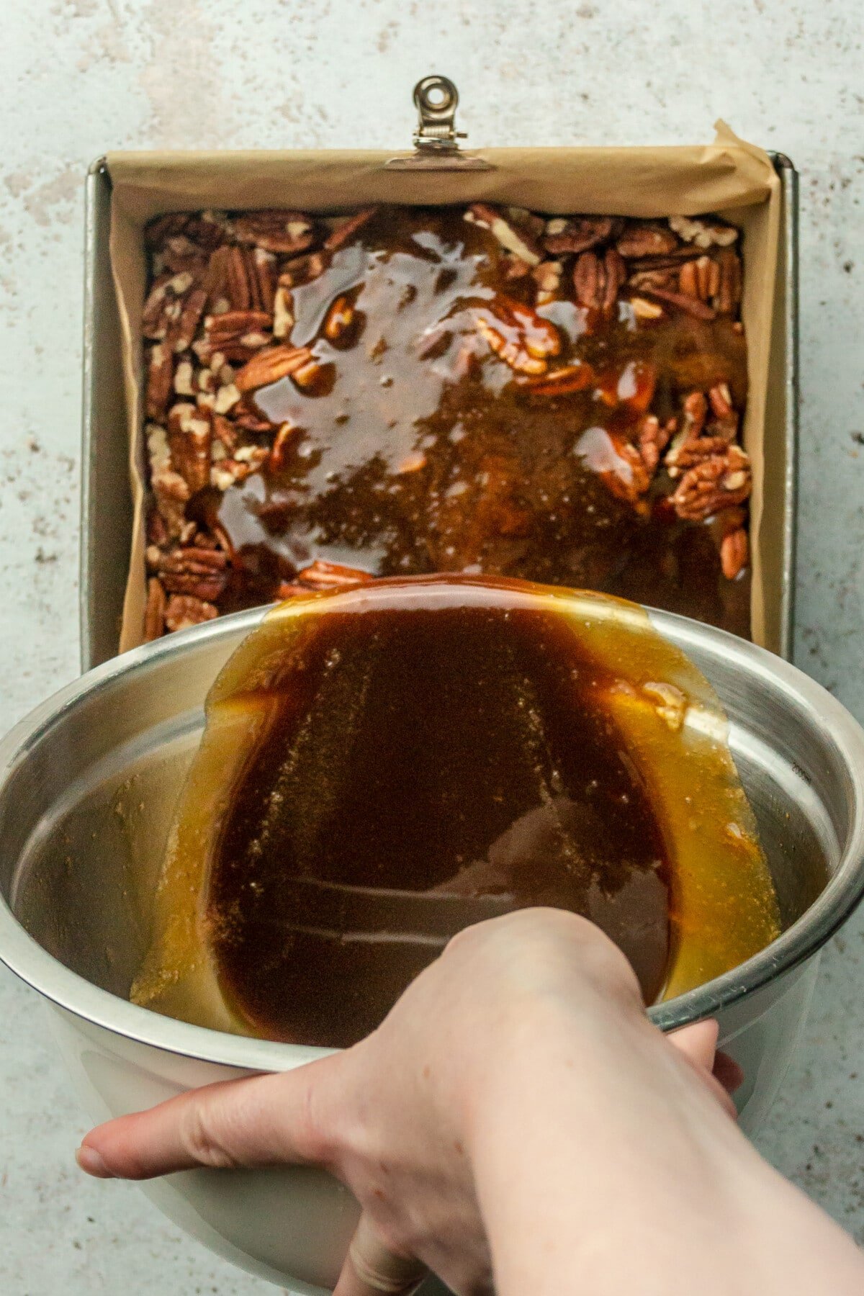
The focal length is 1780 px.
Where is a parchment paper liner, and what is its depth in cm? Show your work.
Pixel: (512, 181)
Endpoints: (113, 237), (771, 273)
Span in the image = √((771 - 113)² + (273 - 237)²) = 659 px
True span ≈ 20.7 cm
Distance from the camera = focal length · true span / span in the image = 1780 · 20.7 / 659 = 55.9 cm
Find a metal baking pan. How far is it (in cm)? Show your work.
Pixel: (111, 420)
Endpoints: (86, 430), (795, 399)
Span in the image = √((795 - 86)² + (430 - 399)²) = 710 px
True span ≈ 22.1 cm
Distance from the camera = focal length · true span / span in the image = 1780 · 22.1 / 710 = 55.4 cm
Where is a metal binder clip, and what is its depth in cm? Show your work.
Pixel: (438, 131)
Endpoints: (432, 77), (442, 170)
Span in the image = √((442 - 432)² + (170 - 77)²) = 94 px
True span ≈ 2.9 cm
Distance from the camera = focal length · true span / span in the image = 1780 · 2.9 / 94 = 54.9 cm
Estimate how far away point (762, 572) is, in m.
0.557
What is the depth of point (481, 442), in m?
0.567
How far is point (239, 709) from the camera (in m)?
0.507
